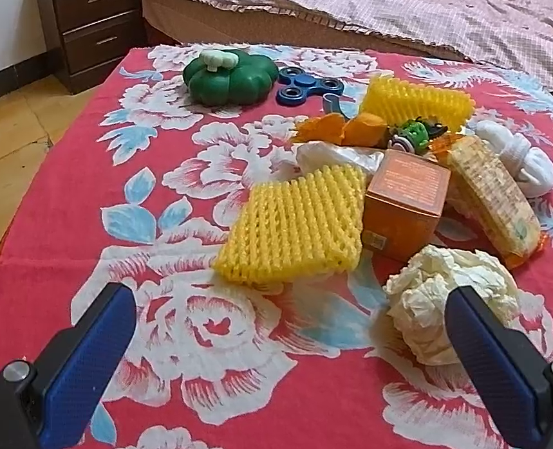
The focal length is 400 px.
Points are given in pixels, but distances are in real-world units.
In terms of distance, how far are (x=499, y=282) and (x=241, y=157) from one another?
20.6 centimetres

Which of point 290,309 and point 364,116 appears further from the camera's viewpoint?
point 364,116

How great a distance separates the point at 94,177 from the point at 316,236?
18.7cm

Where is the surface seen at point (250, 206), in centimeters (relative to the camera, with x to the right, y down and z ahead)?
(-1.7, -1.1, 24.8)

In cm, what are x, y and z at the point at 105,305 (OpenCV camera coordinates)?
(-4.6, 2.3, 9.9)

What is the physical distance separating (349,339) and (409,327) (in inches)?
1.41

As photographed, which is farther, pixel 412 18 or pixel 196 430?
pixel 412 18

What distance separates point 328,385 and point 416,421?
4.7 centimetres

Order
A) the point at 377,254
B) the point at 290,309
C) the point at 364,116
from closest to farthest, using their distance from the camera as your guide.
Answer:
1. the point at 290,309
2. the point at 377,254
3. the point at 364,116

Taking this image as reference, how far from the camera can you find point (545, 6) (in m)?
1.081

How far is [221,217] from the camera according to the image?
0.259m

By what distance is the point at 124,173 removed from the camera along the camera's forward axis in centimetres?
28.8

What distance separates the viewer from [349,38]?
2.852 ft

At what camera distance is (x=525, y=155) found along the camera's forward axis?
10.16 inches

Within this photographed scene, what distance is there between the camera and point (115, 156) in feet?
0.989

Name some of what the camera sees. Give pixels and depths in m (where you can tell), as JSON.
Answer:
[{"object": "flat yellow foam fruit net", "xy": [291, 228]}, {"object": "long clear snack wrapper", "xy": [491, 195]}, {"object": "bench", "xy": [182, 395], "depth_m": 0.176}, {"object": "small orange cardboard box", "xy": [404, 202], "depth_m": 0.207}]

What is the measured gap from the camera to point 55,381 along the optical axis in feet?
0.229

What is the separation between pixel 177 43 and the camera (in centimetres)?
141.0
